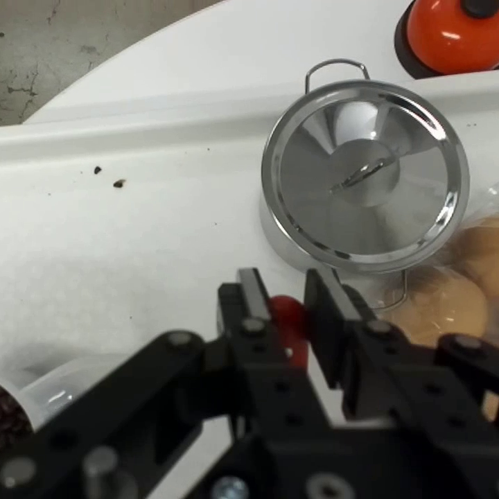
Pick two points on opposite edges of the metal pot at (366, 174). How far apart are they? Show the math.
True span ≈ 9.7 cm
Edges: (271, 133), (451, 233)
Apparent span = sqrt((451 - 271)^2 + (233 - 133)^2) = 206 px
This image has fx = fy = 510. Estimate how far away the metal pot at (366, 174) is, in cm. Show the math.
Depth = focal length * true span / apparent span = 510 * 9.7 / 206 = 24.0 cm
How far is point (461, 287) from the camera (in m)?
0.235
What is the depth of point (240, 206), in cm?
32.6
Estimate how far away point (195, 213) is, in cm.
32.7
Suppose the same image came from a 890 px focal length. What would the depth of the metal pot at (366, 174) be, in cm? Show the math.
Depth = focal length * true span / apparent span = 890 * 9.7 / 206 = 41.9 cm
